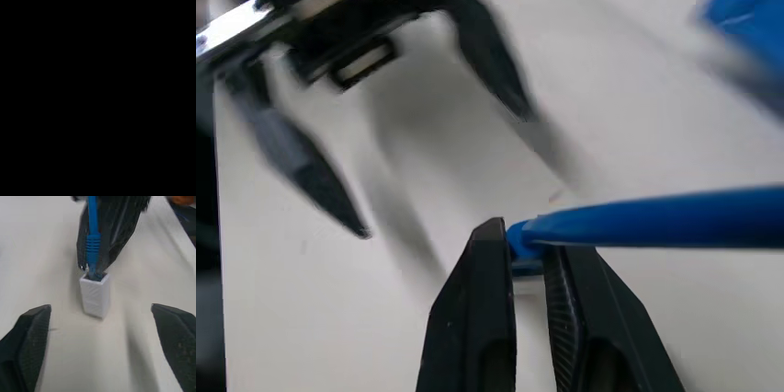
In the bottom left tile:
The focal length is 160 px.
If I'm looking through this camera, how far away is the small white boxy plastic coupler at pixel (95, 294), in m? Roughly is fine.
0.12 m.
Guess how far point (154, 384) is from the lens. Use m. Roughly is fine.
0.11 m.
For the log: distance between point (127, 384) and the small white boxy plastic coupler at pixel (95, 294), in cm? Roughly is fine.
6 cm.
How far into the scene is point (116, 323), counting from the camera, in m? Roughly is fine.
0.14 m.
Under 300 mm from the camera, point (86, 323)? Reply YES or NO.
YES.
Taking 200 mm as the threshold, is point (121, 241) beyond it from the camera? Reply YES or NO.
NO.
